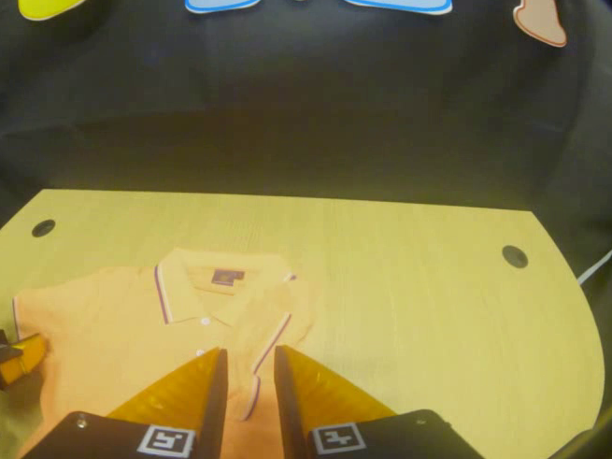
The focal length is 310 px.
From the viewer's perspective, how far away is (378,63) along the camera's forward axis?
13.69 inches

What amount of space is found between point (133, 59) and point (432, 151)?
506 mm

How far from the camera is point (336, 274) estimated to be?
38.1cm

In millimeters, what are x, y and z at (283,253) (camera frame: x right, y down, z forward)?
(-30, 38, 408)

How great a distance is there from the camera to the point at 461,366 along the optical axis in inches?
10.68

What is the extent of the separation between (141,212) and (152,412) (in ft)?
1.496

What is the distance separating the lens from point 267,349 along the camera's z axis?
27.4 centimetres

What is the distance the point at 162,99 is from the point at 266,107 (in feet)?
0.547

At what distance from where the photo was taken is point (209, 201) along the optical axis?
0.500 metres

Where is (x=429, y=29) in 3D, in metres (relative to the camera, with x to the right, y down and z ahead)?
(0.191, -0.306, 0.303)

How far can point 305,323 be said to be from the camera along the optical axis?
302 millimetres

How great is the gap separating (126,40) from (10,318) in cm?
50.5

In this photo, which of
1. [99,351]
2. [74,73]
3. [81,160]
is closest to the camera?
[99,351]

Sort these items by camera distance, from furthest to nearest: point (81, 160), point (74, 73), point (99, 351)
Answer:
point (81, 160), point (74, 73), point (99, 351)

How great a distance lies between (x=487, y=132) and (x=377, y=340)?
40.7cm

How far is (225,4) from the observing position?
0.942 feet

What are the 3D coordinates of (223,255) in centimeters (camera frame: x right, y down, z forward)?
(-10.8, 4.0, 38.5)

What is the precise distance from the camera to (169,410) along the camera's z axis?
0.082 m

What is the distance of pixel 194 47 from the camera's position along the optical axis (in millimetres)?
330

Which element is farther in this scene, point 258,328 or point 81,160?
point 81,160

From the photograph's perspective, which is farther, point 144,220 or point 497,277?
point 144,220

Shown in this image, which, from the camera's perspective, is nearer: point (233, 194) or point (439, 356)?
point (439, 356)

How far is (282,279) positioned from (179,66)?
37.0 cm
